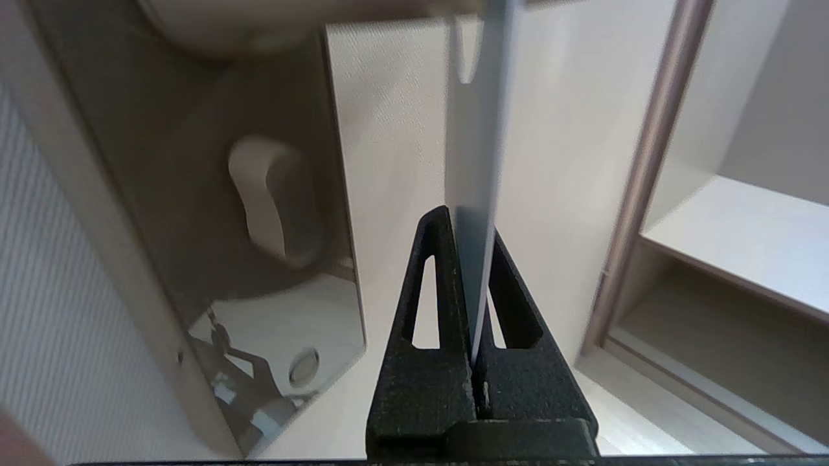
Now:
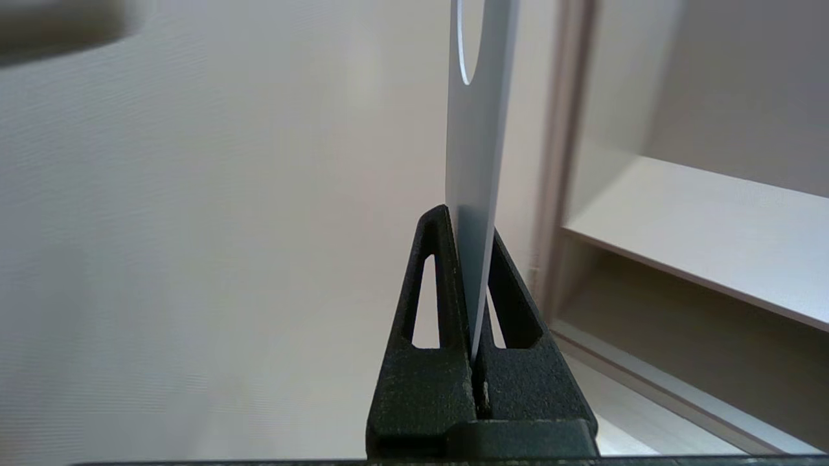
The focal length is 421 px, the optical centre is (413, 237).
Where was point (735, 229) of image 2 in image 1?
[817, 252]
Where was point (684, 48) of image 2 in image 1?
[776, 70]
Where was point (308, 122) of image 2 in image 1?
[517, 92]
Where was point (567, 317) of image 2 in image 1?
[627, 325]
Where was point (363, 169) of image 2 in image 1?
[534, 140]
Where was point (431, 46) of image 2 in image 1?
[592, 43]
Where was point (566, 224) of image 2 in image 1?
[642, 231]
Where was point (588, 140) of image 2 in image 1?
[675, 151]
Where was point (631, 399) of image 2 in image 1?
[688, 413]
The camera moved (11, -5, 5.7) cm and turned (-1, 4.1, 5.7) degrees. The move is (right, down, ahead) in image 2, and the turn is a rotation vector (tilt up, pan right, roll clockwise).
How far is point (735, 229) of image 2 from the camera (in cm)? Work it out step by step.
Same point in image 1: (817, 252)
Lens distortion: too large to triangulate
Depth: about 90.7 cm
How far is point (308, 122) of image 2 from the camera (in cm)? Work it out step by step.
Same point in image 1: (517, 92)
Lens distortion: small
With the camera's turn undone = (517, 92) rotated by (1, -4.1, -5.7) degrees = (471, 78)
Disparity in x = 471 - 308 = 163 px
Pixels from centre = 471 - 413 = 58 px
Depth = (focal length * move right - pixels from centre * move ahead) / disparity = (421 * 11 - 58 * 5.7) / 163 = (4631 - 330.6) / 163 = 4300.4 / 163 = 26.4 cm
